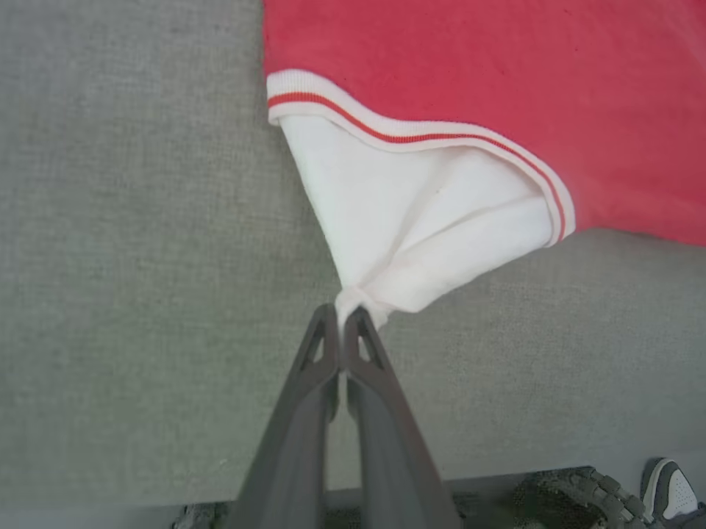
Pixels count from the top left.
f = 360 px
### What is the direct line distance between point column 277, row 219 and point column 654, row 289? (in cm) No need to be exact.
It's about 22 centimetres.

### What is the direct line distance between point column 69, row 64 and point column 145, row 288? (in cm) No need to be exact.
It's about 9 centimetres.

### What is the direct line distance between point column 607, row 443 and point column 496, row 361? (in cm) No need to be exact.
It's about 10 centimetres.

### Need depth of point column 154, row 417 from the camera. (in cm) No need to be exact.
14 centimetres or so.

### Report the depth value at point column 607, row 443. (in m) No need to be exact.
0.21 metres, roughly.

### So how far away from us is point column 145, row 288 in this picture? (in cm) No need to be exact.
Roughly 14 centimetres from the viewpoint.

